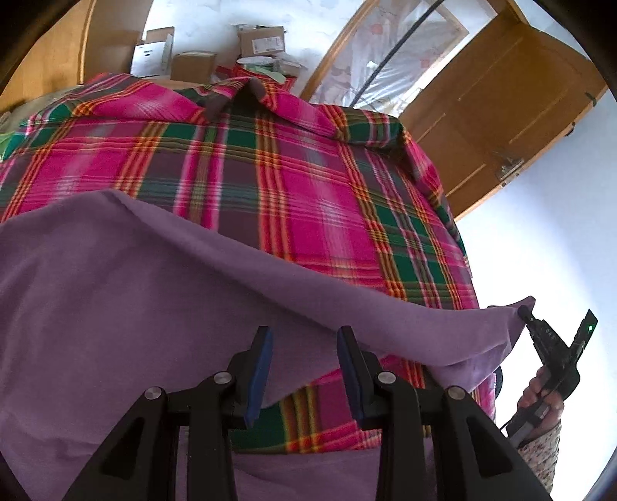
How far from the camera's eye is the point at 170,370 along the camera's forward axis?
4.65 inches

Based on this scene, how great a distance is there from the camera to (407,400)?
63 millimetres

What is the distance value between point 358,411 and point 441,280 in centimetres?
29.3

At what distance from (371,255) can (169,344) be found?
20.7 cm

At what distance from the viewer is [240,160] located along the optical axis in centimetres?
22.2

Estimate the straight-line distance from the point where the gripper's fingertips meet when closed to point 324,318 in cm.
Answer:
3.8

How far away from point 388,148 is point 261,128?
235mm

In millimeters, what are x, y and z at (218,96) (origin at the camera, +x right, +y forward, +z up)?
(-102, 209, 206)

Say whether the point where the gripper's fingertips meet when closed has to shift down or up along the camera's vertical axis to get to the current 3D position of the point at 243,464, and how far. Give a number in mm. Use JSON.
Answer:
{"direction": "down", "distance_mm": 85}

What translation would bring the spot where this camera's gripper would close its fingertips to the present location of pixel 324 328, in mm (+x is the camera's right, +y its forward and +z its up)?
(14, 43, -8)

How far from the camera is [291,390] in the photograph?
14.6cm

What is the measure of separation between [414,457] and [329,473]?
0.124m

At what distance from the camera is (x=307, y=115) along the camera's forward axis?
0.927 ft

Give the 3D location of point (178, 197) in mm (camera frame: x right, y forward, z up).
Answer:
(-107, 172, 62)

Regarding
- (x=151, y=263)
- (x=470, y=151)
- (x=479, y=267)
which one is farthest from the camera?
(x=479, y=267)

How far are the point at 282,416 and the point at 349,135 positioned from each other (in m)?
0.370

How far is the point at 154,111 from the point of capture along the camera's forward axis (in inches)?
7.54

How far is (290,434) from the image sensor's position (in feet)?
0.434

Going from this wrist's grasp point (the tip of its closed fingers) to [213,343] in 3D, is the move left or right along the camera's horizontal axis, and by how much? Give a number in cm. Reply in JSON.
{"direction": "left", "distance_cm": 5.9}

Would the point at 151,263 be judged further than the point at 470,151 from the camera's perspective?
No

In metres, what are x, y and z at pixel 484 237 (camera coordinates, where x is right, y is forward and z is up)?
(1.049, 1.088, 0.197)

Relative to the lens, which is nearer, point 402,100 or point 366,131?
point 366,131

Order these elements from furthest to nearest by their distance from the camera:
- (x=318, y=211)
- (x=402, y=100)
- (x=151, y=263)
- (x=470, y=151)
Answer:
(x=402, y=100)
(x=470, y=151)
(x=318, y=211)
(x=151, y=263)

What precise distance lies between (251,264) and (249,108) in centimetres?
26.2

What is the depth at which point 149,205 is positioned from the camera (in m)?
0.143

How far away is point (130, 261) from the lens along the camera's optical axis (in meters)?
0.133

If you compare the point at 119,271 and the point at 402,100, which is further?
the point at 402,100
